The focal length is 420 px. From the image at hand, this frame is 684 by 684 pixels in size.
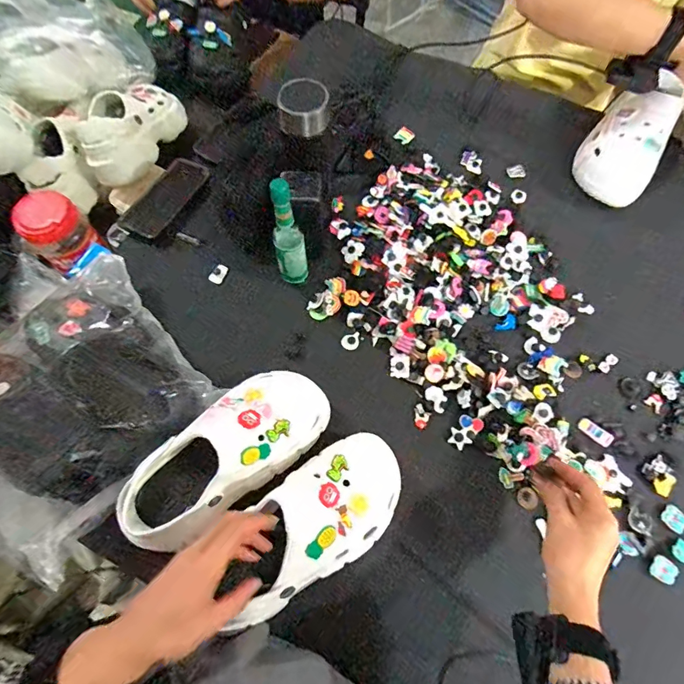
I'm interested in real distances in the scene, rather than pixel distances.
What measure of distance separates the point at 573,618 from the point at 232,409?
366 millimetres

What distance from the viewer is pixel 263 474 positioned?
0.48 m

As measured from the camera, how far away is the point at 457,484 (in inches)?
20.53

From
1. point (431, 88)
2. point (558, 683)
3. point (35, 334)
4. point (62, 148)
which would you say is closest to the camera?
point (558, 683)

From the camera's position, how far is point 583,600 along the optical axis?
0.36 metres

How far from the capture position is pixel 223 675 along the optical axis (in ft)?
1.16

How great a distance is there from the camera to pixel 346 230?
0.65m

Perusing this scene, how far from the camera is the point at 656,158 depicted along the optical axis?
62.3 cm

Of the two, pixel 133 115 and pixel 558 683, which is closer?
pixel 558 683

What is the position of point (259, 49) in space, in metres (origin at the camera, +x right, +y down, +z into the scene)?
(-0.177, -0.631, 0.912)

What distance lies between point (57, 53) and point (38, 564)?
2.600 ft

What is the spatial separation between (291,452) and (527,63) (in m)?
0.86

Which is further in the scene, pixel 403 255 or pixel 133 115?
pixel 133 115

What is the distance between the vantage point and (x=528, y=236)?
0.64 metres

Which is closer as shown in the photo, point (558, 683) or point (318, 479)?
point (558, 683)

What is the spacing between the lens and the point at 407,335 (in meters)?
0.58

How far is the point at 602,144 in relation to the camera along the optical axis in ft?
2.08

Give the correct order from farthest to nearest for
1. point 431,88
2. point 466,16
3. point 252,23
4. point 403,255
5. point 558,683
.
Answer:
1. point 466,16
2. point 252,23
3. point 431,88
4. point 403,255
5. point 558,683

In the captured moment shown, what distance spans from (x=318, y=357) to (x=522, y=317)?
0.957 feet

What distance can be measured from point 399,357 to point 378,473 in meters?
0.17

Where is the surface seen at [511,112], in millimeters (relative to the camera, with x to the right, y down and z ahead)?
(308, -417, 769)

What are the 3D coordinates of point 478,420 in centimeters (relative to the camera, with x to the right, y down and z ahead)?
(17.5, 10.0, 54.1)

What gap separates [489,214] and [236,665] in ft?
2.12
